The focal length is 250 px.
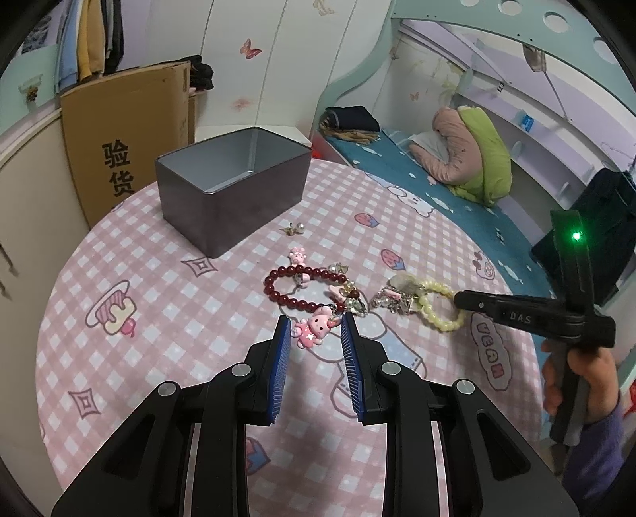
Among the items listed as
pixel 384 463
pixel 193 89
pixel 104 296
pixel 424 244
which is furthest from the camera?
pixel 193 89

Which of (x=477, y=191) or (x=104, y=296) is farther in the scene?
(x=477, y=191)

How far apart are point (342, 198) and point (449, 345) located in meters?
0.226

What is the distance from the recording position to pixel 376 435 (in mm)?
139

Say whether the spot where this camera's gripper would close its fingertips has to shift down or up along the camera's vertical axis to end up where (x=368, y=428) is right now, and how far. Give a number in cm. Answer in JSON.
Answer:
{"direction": "down", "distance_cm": 8.0}

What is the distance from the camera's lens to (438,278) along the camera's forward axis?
0.264m

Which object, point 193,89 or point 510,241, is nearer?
point 193,89

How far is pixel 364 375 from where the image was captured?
7.3 centimetres

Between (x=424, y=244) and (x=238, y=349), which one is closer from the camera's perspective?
(x=238, y=349)

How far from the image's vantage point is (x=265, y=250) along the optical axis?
23.0cm

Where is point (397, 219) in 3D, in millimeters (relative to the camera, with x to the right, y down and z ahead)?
(116, -63, 324)

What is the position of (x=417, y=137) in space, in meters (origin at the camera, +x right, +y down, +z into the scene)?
(0.688, -0.850, 1.382)

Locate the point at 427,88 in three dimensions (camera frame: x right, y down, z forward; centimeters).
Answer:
(88.6, -138.9, 140.7)

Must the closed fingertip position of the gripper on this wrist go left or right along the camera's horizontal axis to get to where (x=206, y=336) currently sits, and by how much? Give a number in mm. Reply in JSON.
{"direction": "left", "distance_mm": 78}

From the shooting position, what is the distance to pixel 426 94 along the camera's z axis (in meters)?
1.453

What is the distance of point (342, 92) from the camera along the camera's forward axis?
4.297ft

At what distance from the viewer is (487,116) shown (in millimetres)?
1090

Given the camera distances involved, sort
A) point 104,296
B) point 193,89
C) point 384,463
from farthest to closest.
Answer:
point 193,89 → point 104,296 → point 384,463

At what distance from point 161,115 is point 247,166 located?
0.560m

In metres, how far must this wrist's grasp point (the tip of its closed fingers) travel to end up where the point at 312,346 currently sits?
0.053

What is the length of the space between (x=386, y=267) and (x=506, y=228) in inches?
60.00

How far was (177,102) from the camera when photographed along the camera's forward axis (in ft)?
1.830

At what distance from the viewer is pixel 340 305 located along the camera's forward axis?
0.201 metres

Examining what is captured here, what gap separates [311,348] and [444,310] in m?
0.151

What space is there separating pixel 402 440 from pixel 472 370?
0.206 metres

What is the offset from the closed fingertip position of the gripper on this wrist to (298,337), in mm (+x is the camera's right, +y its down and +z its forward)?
(-11, 20, 49)

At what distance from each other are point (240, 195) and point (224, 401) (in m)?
0.165
